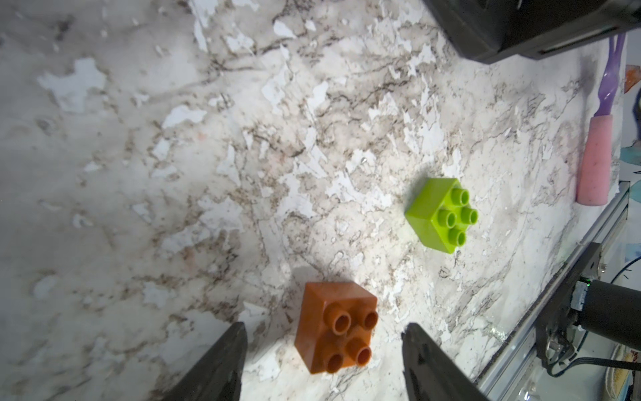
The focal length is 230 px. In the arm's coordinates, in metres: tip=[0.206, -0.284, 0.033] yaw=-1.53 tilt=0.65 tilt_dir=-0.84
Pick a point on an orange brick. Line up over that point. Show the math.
Orange brick: at (339, 316)
Going straight down, the gripper lands at: (322, 330)
Gap right in the picture ≈ 0.005 m
Gap up in the picture ≈ 0.006 m
Picture right, in the arm's axes = (cos(yaw), sin(yaw)) = (cos(-1.53), sin(-1.53)) = (0.041, -0.999)
Picture up, in the arm's axes = (-sin(yaw), cos(yaw)) = (0.999, 0.041)
Move = gap right × picture right + gap up × picture up = 0.005 × (0.041, -0.999) + 0.006 × (0.999, 0.041) = (0.006, -0.005) m
Target = tip + move = (0.206, -0.284) + (0.006, -0.005) = (0.212, -0.289) m
Length of the move = √(0.006² + (-0.005)²) = 0.008 m
Lined up already (within 0.02 m)? 0.008 < 0.02, so yes
